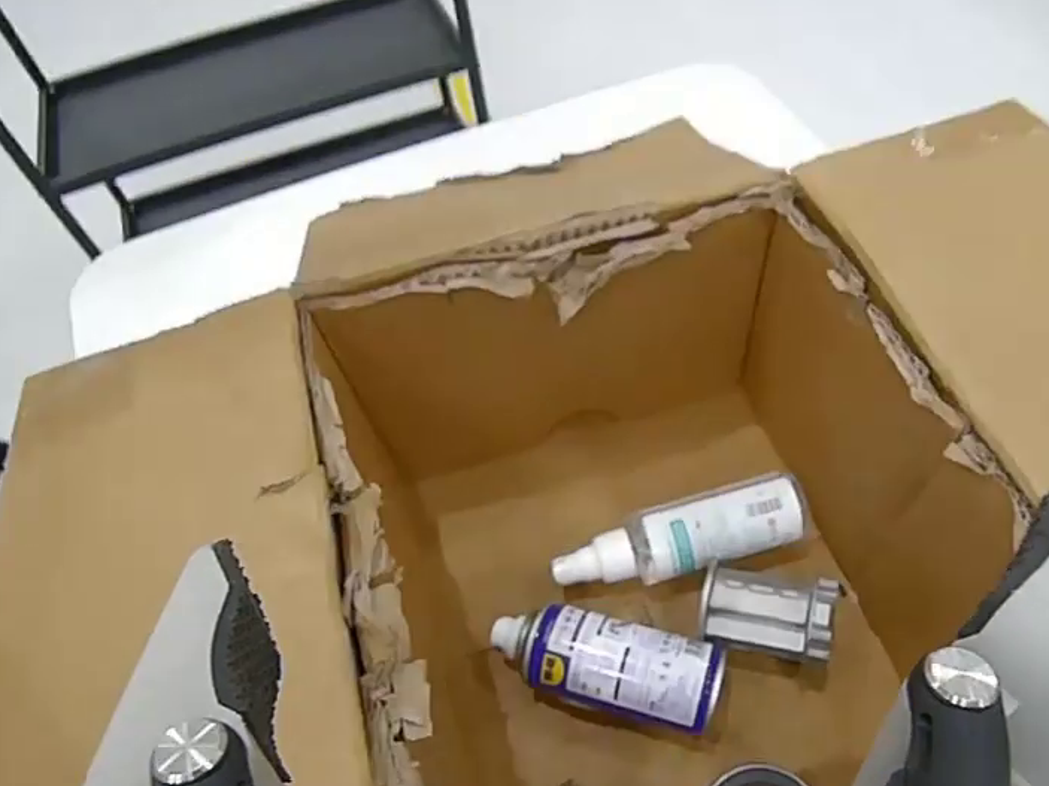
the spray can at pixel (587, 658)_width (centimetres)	4.1
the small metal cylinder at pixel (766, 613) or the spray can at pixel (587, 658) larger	spray can
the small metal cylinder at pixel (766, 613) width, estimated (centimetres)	3.6
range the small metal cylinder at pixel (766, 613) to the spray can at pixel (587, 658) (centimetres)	8.9
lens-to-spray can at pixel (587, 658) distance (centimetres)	34.1
